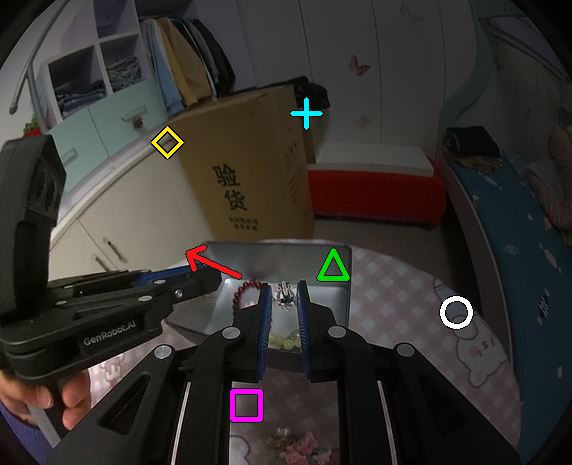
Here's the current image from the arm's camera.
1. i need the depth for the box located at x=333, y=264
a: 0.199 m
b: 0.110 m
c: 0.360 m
a
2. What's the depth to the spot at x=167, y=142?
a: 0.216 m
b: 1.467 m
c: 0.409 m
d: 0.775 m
d
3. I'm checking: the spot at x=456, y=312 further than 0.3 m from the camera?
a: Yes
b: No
b
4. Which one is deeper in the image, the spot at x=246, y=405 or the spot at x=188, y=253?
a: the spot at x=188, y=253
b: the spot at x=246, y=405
a
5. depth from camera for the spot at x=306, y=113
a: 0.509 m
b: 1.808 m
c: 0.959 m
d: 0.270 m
c
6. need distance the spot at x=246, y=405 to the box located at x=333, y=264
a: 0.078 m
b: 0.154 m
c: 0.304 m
b
